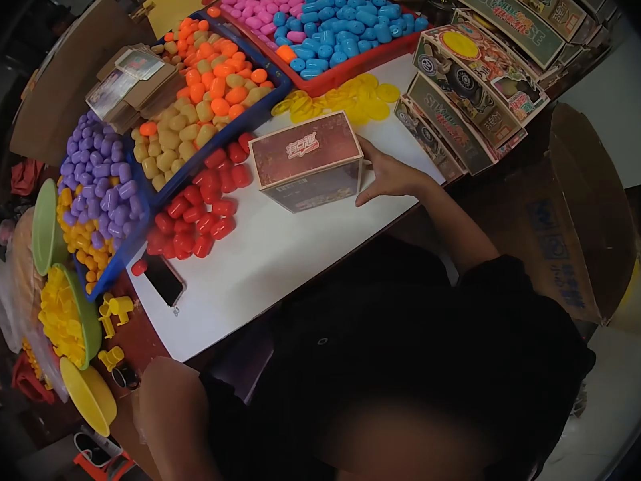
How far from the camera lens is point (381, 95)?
0.438 meters

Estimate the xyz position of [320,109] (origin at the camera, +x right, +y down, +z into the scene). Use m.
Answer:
(0.001, -0.262, 0.444)

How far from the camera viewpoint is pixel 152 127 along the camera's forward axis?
0.416 meters

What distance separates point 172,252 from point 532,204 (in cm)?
91.8

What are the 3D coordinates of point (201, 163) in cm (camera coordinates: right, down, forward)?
(-23.7, -15.3, 43.3)

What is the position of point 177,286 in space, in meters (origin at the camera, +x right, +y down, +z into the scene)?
(-0.311, 0.101, 0.466)

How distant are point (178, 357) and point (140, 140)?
520 mm

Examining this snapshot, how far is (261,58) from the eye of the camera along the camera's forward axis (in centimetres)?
39.9

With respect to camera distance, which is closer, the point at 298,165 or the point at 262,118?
the point at 298,165

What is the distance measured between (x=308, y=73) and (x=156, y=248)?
47.9cm

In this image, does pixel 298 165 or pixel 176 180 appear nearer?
pixel 298 165

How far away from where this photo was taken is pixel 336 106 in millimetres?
440

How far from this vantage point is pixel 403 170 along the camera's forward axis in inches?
13.58

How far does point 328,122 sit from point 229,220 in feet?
0.941

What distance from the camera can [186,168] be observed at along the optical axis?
0.416m

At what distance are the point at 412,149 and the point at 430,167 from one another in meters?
0.048

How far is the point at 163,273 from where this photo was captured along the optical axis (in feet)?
1.541

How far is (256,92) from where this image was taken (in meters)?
0.383

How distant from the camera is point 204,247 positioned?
45.5cm

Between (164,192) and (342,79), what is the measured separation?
16.74 inches

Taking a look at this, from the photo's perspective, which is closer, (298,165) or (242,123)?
(298,165)
